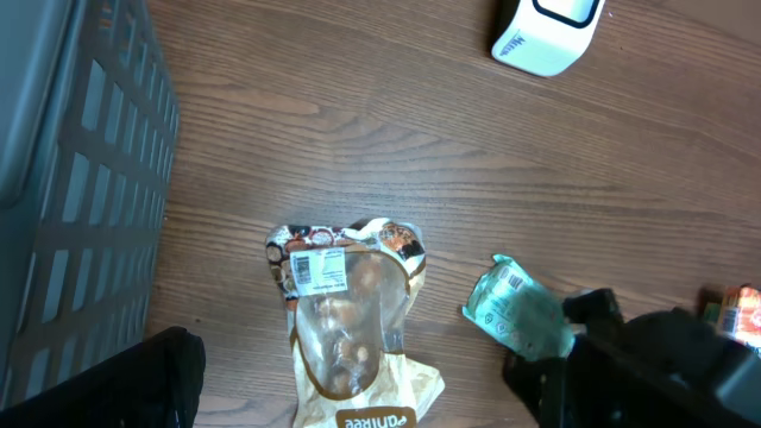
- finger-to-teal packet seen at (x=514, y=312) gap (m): 0.336
